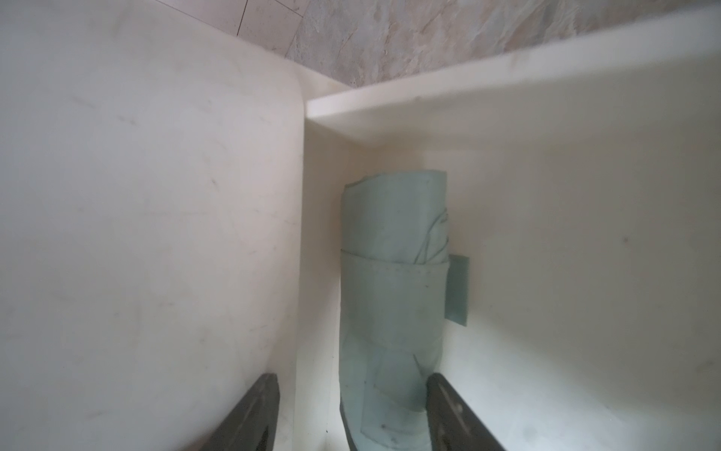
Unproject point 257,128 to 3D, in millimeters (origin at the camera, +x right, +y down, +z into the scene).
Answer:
(-29, -32, 79)

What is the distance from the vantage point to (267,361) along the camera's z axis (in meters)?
0.092

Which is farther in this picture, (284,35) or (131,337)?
(284,35)

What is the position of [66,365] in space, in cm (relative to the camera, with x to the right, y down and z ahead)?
(-6.5, 2.7, 5.7)

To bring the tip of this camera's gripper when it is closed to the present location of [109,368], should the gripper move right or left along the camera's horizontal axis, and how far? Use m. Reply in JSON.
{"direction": "left", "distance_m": 0.060}

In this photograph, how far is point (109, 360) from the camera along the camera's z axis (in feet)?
0.203

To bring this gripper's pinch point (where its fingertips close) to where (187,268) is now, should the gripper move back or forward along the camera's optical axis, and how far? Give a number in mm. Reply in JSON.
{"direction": "back", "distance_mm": 24}

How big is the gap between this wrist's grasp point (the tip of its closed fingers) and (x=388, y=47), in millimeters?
265

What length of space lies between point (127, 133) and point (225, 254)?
0.036m

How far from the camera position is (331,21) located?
0.963ft

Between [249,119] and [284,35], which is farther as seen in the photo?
[284,35]

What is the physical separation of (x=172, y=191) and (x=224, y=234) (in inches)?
0.66

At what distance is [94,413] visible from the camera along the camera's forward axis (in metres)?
0.061

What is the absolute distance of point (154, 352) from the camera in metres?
0.068

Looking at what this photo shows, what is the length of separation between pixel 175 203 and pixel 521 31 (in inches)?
8.63

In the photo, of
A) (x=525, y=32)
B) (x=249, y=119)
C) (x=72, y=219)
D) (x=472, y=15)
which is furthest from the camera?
(x=472, y=15)

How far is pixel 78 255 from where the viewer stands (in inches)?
2.27

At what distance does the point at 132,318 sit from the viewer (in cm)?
6.4

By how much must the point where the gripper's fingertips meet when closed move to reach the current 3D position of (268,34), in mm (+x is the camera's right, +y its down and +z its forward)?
(-109, -305, 241)

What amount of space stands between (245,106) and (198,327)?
6.3 centimetres

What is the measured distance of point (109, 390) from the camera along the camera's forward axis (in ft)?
0.205

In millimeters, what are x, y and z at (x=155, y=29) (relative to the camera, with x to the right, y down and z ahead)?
(-48, -48, 62)

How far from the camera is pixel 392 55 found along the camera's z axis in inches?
9.33

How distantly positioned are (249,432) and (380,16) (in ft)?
1.013

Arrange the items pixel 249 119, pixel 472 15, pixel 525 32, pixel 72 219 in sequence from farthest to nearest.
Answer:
pixel 472 15
pixel 525 32
pixel 249 119
pixel 72 219

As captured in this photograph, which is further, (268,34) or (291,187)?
(268,34)

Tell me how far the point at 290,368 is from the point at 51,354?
0.221ft
